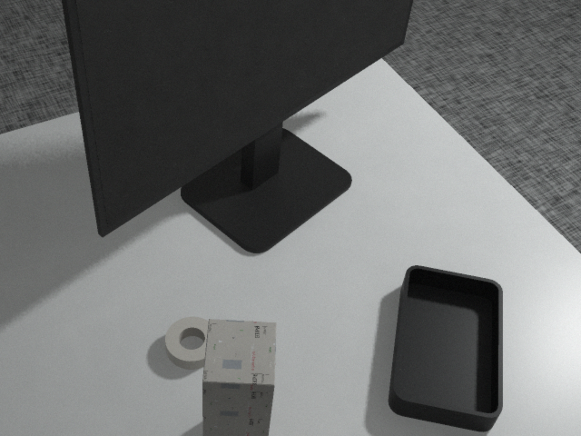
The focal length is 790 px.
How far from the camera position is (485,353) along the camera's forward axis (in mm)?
1003

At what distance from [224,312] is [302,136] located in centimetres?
36.1

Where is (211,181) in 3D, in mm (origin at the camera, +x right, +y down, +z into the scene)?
(-115, -54, 1159)

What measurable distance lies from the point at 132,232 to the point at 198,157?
182 millimetres

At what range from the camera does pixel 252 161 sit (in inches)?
43.75

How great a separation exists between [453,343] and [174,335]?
1.161 feet

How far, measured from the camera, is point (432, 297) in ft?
3.47

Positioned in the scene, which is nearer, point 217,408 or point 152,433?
point 217,408

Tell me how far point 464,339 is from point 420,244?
16.4cm

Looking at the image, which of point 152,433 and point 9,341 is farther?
point 9,341

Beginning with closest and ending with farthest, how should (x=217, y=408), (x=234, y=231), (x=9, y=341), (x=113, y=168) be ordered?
(x=217, y=408)
(x=113, y=168)
(x=9, y=341)
(x=234, y=231)

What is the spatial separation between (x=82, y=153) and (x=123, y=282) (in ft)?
0.83

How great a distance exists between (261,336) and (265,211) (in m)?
0.39

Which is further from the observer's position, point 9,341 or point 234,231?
point 234,231

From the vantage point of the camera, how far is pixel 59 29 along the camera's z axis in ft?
8.53

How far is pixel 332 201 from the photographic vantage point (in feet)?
3.81

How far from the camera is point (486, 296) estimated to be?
1061 millimetres

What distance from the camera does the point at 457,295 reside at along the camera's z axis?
1.06 meters

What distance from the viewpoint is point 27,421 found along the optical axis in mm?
898

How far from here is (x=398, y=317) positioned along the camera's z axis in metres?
1.01

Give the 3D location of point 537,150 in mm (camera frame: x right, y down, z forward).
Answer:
(753, -206, 2388)

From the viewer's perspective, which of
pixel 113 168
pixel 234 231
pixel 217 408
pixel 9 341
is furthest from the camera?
pixel 234 231

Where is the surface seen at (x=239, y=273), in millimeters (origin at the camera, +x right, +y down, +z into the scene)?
(-69, 75, 1062)
